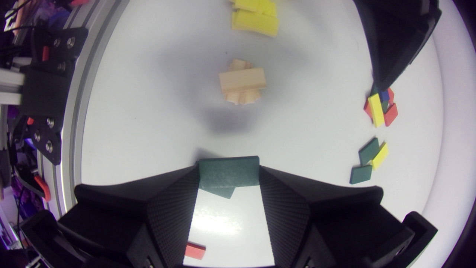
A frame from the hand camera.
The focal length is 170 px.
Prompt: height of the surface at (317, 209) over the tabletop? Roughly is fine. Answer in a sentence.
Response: Its height is 114 mm.

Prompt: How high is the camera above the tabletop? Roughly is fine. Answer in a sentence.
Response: It's 162 mm up.

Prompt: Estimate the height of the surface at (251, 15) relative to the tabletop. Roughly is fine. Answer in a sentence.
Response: It's 18 mm up.

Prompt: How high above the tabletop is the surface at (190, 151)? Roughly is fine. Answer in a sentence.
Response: Its height is 0 mm.

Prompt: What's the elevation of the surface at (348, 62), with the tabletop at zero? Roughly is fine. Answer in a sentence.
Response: Its height is 0 mm.

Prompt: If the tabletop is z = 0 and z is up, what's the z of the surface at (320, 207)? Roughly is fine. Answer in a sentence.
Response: It's 114 mm up.

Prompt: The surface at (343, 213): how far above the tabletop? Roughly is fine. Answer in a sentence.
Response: Its height is 116 mm.

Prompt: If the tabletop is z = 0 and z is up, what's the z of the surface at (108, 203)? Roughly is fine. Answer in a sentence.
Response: Its height is 114 mm.

